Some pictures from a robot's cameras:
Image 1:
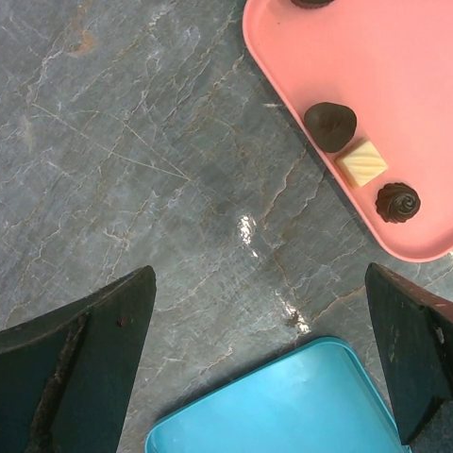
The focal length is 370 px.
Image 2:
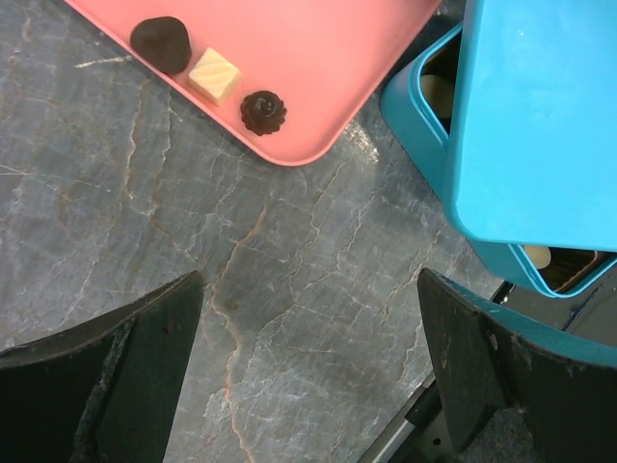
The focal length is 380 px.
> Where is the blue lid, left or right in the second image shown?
Right.
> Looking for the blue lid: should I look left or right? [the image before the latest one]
Right.
